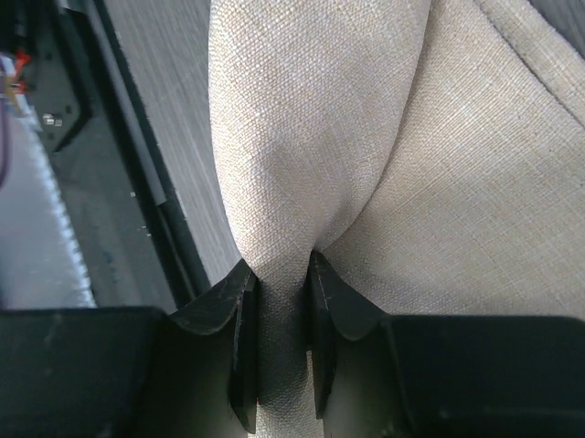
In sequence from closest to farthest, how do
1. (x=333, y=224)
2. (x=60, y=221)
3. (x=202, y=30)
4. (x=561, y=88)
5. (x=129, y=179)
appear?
(x=561, y=88) → (x=333, y=224) → (x=202, y=30) → (x=129, y=179) → (x=60, y=221)

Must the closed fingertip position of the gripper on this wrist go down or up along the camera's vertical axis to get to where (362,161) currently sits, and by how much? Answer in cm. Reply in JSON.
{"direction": "up", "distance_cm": 3.7}

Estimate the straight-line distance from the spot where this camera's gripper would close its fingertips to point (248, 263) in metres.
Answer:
0.034

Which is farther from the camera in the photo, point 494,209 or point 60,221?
point 60,221

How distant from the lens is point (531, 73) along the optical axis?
0.097 metres

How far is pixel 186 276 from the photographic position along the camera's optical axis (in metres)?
0.236

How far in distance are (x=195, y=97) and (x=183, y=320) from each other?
0.444ft

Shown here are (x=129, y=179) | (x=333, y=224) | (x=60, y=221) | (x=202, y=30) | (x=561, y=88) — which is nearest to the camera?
(x=561, y=88)

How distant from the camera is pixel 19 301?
0.424 meters

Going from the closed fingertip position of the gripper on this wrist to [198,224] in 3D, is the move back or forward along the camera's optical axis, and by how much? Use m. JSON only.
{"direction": "forward", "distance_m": 0.047}

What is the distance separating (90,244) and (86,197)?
0.122 ft

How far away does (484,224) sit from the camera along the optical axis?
0.111 m

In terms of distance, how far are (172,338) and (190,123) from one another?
0.164 metres

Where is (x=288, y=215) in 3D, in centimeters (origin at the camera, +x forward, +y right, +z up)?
(11.1, -0.2, 0.1)

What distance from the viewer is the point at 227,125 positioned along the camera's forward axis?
4.21 inches

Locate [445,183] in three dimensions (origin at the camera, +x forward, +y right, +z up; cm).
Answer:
(11.6, 4.9, 1.1)

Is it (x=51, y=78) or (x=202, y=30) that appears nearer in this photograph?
(x=202, y=30)

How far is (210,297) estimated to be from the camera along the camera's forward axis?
93mm

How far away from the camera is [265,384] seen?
0.116 metres

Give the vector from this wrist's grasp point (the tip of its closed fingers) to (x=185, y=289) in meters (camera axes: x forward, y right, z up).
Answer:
(0.085, -0.069, -0.029)

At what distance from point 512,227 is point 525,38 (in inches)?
2.08

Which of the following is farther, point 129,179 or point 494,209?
point 129,179

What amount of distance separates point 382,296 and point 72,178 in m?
0.253

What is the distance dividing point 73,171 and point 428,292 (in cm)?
26.6

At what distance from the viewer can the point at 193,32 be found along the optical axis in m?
0.171

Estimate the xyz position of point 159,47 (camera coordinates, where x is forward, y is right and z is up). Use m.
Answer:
(0.188, -0.071, 0.090)

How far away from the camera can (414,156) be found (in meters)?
0.119
